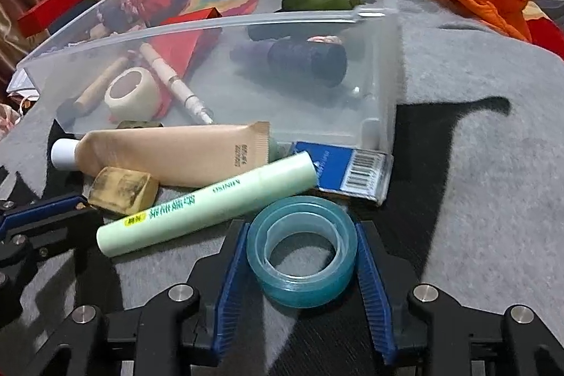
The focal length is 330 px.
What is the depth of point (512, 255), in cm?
11.1
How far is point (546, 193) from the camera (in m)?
0.124
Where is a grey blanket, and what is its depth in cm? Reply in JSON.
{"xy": [511, 201], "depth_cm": 12.7}
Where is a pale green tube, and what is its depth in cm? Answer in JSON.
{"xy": [250, 191], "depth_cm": 13.1}
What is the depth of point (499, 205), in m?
0.127
